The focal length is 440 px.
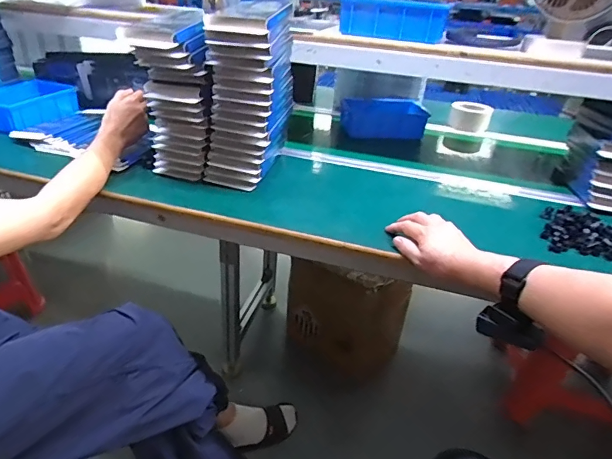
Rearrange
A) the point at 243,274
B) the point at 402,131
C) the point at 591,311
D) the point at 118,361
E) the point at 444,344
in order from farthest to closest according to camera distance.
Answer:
the point at 243,274, the point at 444,344, the point at 402,131, the point at 118,361, the point at 591,311

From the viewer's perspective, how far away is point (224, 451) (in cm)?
84.6

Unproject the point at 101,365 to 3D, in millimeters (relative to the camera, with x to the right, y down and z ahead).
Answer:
(-326, 215, 665)

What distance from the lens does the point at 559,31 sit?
828 mm

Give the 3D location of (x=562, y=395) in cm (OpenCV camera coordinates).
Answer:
(61.6, 40.2, 106.3)

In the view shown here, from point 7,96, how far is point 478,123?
1.152 m

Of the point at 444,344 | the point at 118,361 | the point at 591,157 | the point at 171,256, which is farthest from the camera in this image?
the point at 171,256

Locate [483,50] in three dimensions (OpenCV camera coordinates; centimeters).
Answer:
(32.3, -32.6, 83.5)

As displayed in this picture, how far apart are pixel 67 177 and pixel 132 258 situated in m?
1.572

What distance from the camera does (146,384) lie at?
2.328ft

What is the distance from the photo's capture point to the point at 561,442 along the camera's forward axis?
3.593ft

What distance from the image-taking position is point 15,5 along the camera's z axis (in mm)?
905

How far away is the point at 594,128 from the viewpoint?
89.2cm

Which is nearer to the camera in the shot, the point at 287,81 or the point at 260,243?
the point at 260,243

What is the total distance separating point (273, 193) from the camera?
778 mm

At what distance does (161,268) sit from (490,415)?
1595 millimetres

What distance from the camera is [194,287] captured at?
7.186 feet

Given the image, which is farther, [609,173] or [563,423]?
[563,423]

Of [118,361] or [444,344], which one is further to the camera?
[444,344]

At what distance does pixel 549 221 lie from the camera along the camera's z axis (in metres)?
0.768

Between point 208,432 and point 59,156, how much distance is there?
60.3 centimetres

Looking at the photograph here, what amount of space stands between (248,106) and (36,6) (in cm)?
58.8

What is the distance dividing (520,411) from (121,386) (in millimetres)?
991
